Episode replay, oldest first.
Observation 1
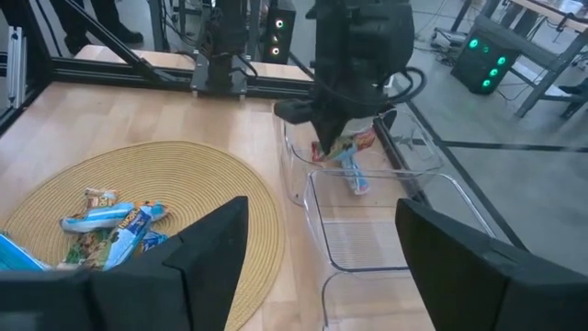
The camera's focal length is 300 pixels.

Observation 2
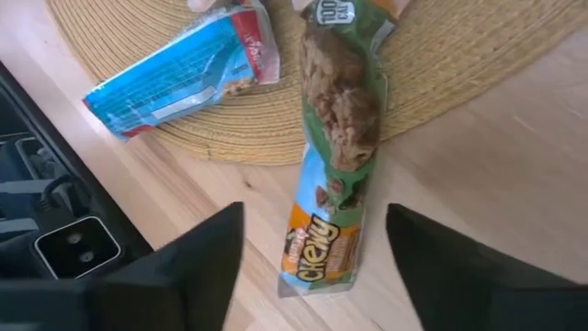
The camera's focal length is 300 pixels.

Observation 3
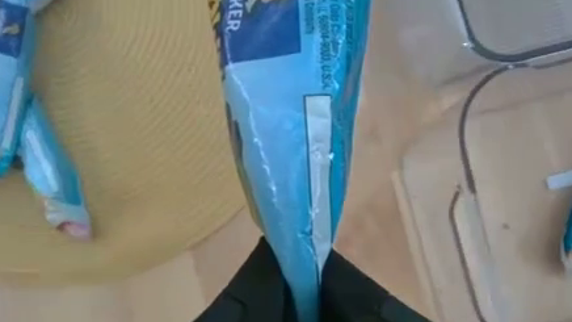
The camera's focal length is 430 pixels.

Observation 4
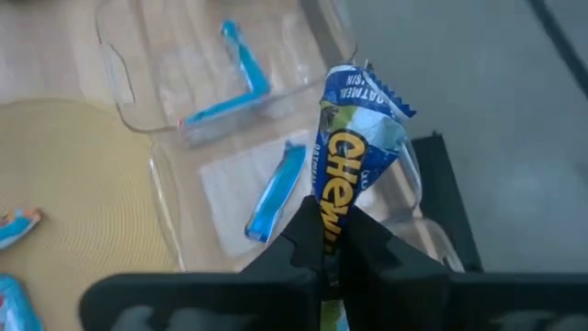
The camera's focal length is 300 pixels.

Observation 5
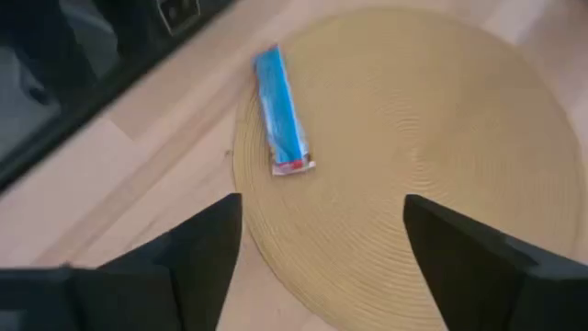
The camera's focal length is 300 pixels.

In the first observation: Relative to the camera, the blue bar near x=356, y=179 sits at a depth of 519 mm.
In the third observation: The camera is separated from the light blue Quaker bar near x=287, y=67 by 82 mm.
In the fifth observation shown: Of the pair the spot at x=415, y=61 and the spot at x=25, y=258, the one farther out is the spot at x=415, y=61.
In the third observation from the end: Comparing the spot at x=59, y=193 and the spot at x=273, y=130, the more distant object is the spot at x=59, y=193.
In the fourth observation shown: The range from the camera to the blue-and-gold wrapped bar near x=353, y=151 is 80 mm.
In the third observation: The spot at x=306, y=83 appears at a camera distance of 81 mm.
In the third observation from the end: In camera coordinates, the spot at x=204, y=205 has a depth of 278 mm.
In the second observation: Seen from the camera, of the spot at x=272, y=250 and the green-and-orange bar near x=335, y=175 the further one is the spot at x=272, y=250.
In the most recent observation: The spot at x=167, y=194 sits 279 mm from the camera.
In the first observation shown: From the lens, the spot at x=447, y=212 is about 483 mm away.
